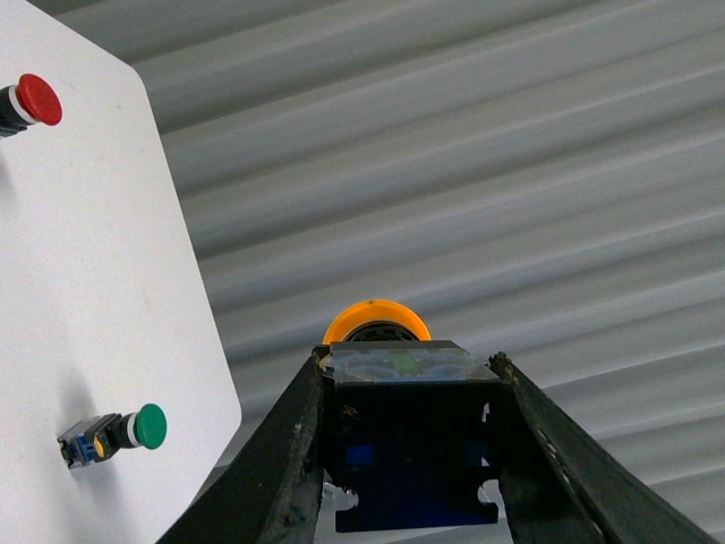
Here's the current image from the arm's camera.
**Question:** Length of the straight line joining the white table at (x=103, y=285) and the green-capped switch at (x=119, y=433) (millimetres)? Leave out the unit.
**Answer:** 184

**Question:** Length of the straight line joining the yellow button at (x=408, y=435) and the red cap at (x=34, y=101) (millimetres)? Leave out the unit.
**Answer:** 380

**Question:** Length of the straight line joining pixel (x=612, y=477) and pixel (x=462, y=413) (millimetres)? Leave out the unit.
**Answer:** 27

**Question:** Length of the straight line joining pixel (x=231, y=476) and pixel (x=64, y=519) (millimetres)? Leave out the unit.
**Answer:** 386

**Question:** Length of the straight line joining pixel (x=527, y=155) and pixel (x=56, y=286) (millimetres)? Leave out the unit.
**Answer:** 784

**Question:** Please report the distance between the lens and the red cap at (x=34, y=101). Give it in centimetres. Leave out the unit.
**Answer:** 32.6

